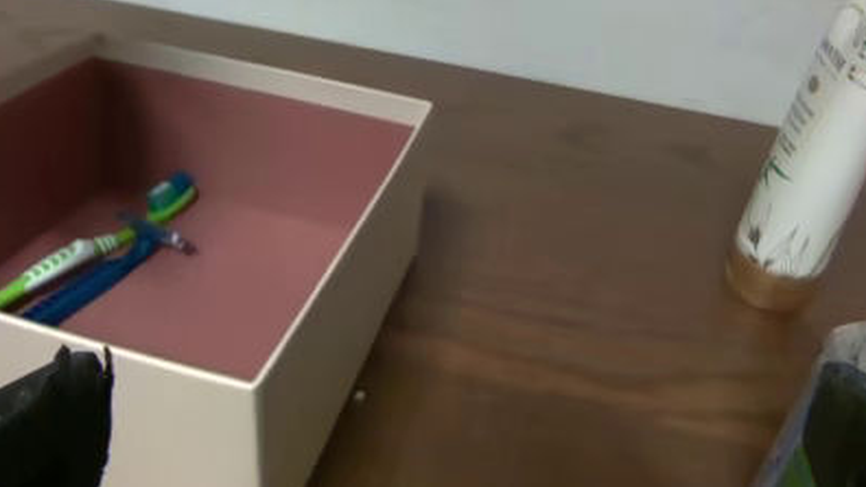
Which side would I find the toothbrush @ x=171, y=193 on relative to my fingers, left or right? left
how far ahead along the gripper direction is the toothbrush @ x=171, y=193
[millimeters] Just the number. 272
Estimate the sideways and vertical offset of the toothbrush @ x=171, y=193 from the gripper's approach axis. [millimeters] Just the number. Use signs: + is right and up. [-157, -108]
